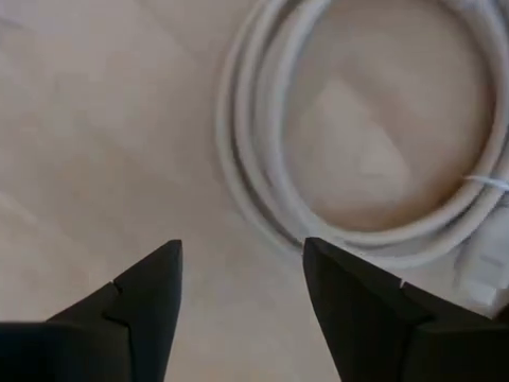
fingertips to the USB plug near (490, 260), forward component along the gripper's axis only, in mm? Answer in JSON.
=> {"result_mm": 62}
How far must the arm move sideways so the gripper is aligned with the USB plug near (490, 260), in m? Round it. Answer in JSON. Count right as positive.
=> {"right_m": 0.14}
